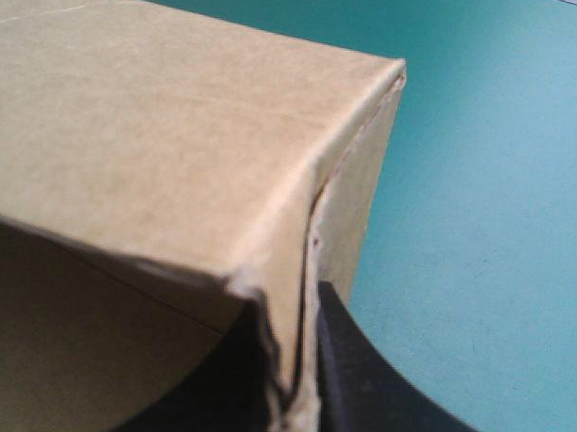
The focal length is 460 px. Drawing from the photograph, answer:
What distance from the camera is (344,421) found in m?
0.07

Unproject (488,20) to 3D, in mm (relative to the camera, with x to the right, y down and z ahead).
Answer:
(184, -180, 424)

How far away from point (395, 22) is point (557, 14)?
0.15m

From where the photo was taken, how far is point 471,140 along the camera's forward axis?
340 millimetres

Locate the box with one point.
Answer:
[156,131]

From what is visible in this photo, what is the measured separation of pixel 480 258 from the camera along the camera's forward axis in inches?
11.26

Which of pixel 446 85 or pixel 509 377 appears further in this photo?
pixel 446 85

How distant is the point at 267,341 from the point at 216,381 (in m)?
0.02

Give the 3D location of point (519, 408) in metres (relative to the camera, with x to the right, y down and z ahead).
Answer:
(0.115, 0.096, 0.239)

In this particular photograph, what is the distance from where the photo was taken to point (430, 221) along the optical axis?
0.993 ft

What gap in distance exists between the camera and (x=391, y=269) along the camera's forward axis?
28.5cm

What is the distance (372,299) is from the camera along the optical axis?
275 mm

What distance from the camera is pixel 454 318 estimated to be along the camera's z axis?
0.27m

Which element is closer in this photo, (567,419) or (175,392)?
(175,392)

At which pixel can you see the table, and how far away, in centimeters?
[486,179], 31.9 centimeters

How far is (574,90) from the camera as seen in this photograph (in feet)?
1.19

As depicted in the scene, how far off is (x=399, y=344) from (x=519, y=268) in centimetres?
8.8

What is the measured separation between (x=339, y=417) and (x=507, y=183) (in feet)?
0.96

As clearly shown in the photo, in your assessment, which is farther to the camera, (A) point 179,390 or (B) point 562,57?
(B) point 562,57
